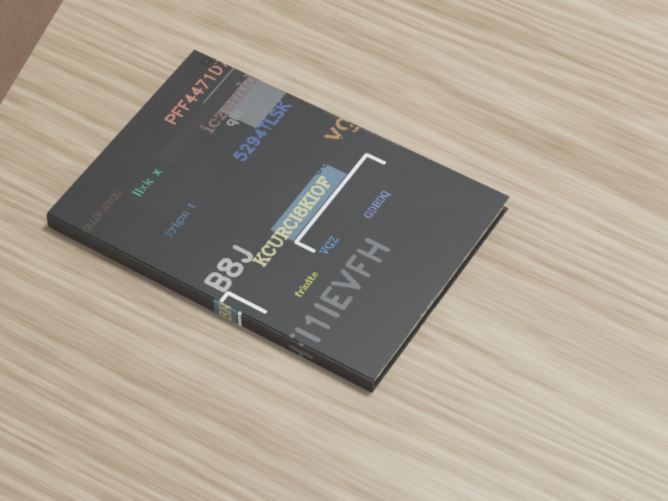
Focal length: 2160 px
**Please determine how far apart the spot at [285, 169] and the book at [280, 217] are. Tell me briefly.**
Approximately 1.2 in.

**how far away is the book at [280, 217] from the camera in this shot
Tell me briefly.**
Somewhere near 40.9 in.

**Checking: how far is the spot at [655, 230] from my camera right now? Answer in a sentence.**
It's 41.1 in away.

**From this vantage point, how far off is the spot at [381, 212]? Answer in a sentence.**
That's 41.0 in.

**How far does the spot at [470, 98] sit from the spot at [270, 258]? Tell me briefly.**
About 5.9 in apart.

